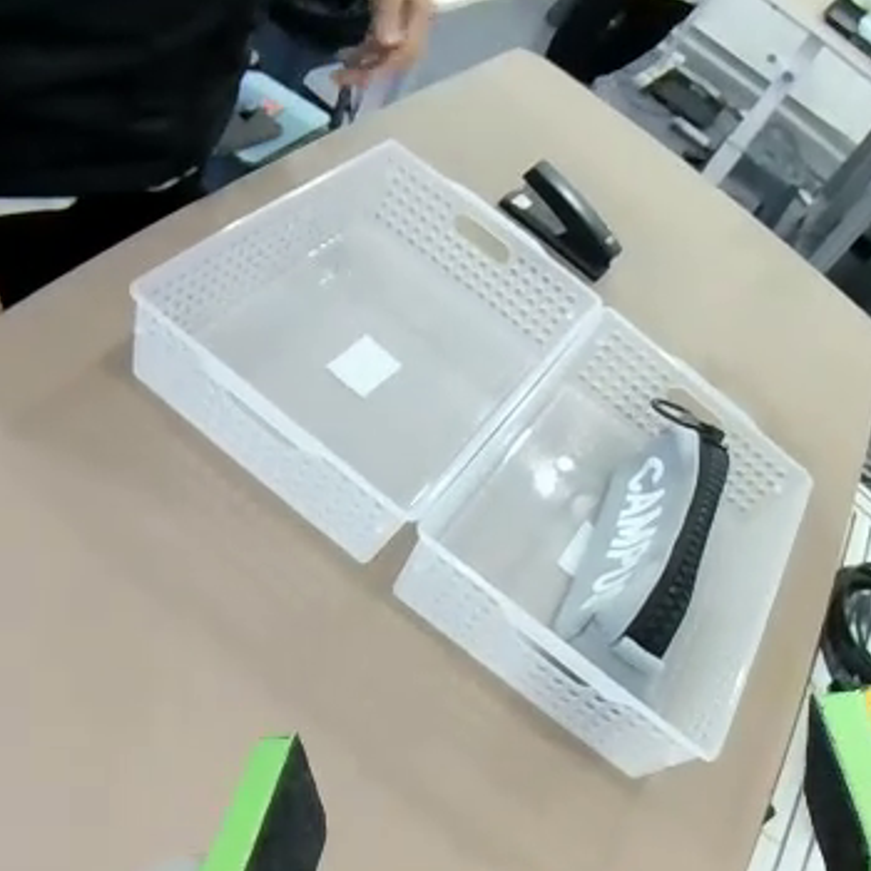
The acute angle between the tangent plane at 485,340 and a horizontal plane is 2°.
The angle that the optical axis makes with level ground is 46°.
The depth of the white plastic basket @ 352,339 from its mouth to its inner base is 70 millimeters.
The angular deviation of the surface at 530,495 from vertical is 90°.
